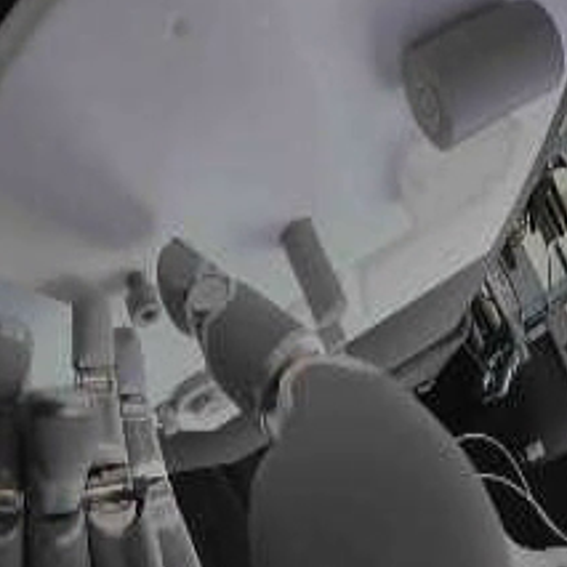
(1) Estimate depth: pixel (219, 3).
Solution: Around 8.4 centimeters.
(2) Distance of pixel (270, 97) from the lens?
Solution: It's 11.4 centimeters away.
(3) Where along the depth axis is pixel (118, 129), counting from the camera?
Solution: Approximately 9.2 centimeters.
(4) Which one's further back, pixel (190, 389) or pixel (73, 121)?
Solution: My answer is pixel (190, 389).
(5) Is pixel (501, 342) more distant from the camera than 230 centimeters? Yes or no?
Solution: No
(6) How far away does pixel (35, 78) sit from the point where this was shot?
Solution: Approximately 6.9 centimeters.
